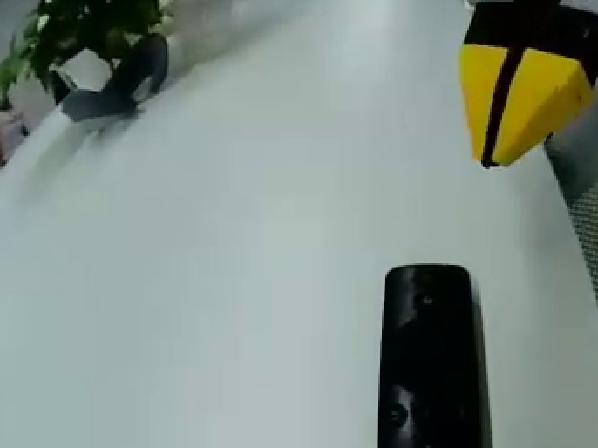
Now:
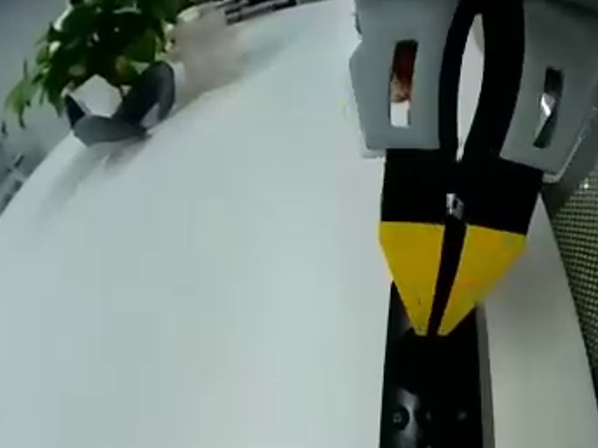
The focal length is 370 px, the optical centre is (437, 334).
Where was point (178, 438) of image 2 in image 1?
[185, 439]
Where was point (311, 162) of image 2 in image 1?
[317, 142]
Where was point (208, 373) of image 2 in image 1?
[215, 369]
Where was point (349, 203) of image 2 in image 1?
[361, 186]
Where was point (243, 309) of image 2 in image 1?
[250, 299]
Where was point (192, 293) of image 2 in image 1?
[193, 281]
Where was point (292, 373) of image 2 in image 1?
[308, 369]
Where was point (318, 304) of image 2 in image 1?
[333, 295]
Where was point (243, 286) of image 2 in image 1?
[249, 274]
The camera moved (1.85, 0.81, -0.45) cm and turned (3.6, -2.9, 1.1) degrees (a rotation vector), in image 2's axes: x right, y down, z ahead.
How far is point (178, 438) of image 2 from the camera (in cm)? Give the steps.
Match in image 1: (185, 439)
Lens distortion: too large to triangulate
Depth by eye ≈ 14.1 cm
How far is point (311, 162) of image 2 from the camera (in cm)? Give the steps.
Match in image 1: (317, 142)
Lens distortion: too large to triangulate
Depth by eye ≈ 24.3 cm
